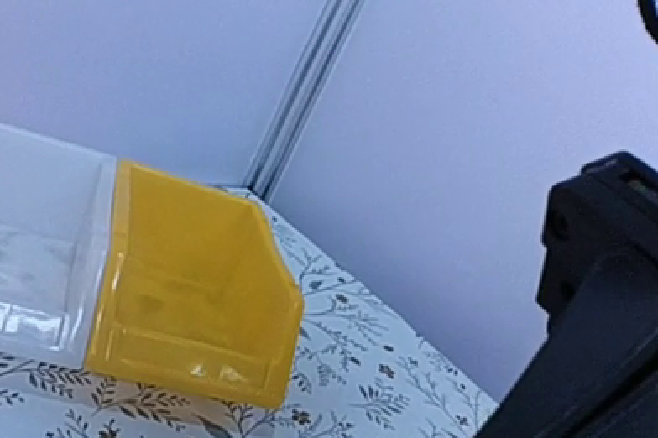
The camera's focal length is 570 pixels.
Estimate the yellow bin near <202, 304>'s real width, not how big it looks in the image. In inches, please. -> 4.7 in
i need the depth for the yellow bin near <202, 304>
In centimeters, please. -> 44.1 cm
